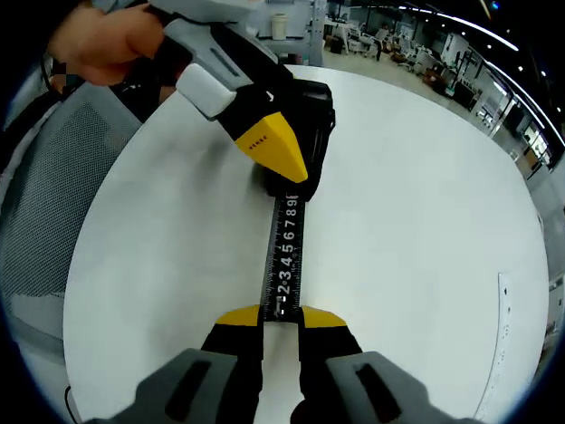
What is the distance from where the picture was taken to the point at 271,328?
0.117 metres

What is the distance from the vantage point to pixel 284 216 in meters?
0.149

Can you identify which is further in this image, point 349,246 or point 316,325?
point 349,246

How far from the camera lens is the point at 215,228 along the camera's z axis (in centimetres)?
15.4

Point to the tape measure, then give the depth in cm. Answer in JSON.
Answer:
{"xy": [308, 106], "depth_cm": 11.2}

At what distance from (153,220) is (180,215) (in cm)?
3.3

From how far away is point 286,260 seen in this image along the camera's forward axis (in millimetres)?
129

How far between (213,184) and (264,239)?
3.04 inches

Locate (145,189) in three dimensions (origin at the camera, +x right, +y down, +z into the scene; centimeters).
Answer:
(-15.5, -2.6, 17.5)

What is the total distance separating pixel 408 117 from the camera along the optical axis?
0.261 metres

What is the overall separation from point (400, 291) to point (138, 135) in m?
0.402

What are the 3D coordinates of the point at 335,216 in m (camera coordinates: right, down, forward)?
(0.046, 0.003, 0.162)

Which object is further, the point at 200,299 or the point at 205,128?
the point at 205,128

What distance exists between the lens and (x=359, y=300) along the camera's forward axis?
0.416ft

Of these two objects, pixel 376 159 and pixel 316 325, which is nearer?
pixel 316 325

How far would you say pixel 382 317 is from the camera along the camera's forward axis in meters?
0.119

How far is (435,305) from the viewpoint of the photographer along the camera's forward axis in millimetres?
118

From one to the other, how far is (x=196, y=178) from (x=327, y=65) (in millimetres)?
3240
